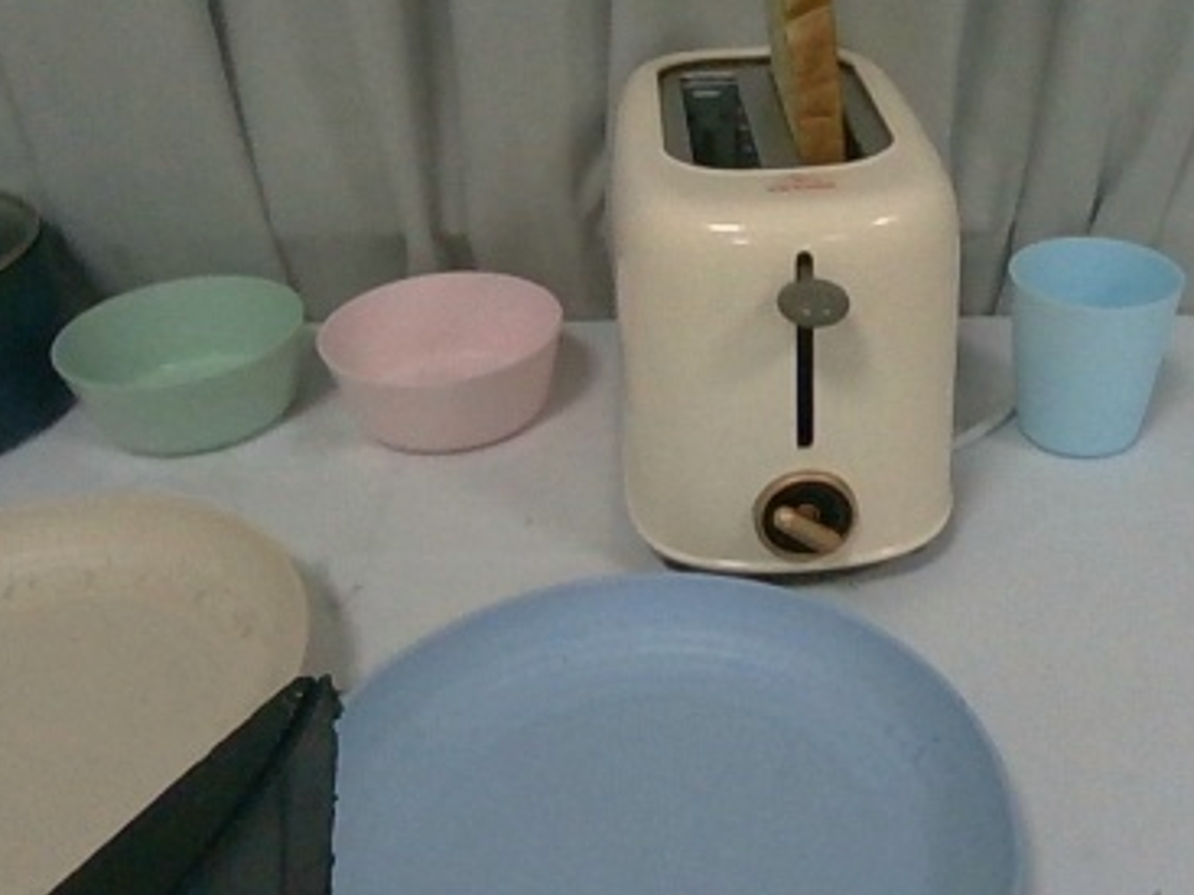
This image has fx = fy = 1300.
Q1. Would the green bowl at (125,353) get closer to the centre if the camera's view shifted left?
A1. Yes

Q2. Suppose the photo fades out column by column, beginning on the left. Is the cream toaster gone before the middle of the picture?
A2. No

